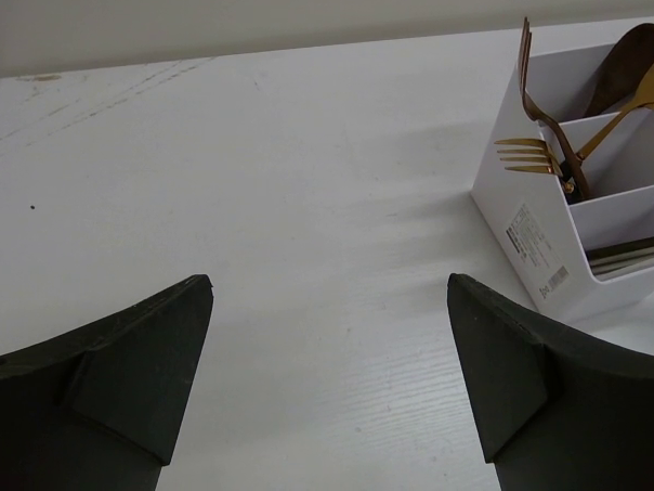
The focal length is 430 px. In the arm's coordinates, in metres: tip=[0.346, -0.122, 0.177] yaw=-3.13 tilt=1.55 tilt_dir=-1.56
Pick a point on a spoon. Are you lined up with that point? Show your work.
Spoon: at (633, 52)
Going straight down, the gripper lands at: (330, 414)
Error right in the image: about 0.206 m
Error up in the image: about 0.199 m
Image right, in the arm's axes = (cos(yaw), sin(yaw)) = (cos(-3.13), sin(-3.13)) = (-1.000, -0.012)
Image up, in the arm's axes = (-sin(yaw), cos(yaw)) = (0.012, -1.000)
Move = error right * image right + error up * image up = 0.206 * (-1.000, -0.012) + 0.199 * (0.012, -1.000) = (-0.204, -0.201) m
Target = tip + move = (0.346, -0.122) + (-0.204, -0.201) = (0.142, -0.323) m
Distance to move = sqrt((-0.204)^2 + (-0.201)^2) = 0.286 m
Lined up (within 0.02 m)? 0.286 >= 0.02, so no
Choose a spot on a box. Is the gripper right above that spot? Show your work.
Box: at (524, 231)
Going straight down, the gripper lands at: (330, 414)
Error right in the image: about 0.144 m
Error up in the image: about 0.119 m
Image right, in the arm's axes = (cos(yaw), sin(yaw)) = (cos(-3.13), sin(-3.13)) = (-1.000, -0.012)
Image up, in the arm's axes = (-sin(yaw), cos(yaw)) = (0.012, -1.000)
Move = error right * image right + error up * image up = 0.144 * (-1.000, -0.012) + 0.119 * (0.012, -1.000) = (-0.143, -0.121) m
Target = tip + move = (0.346, -0.122) + (-0.143, -0.121) = (0.203, -0.243) m
Distance to move = sqrt((-0.143)^2 + (-0.121)^2) = 0.187 m
Lined up (within 0.02 m)? 0.187 >= 0.02, so no
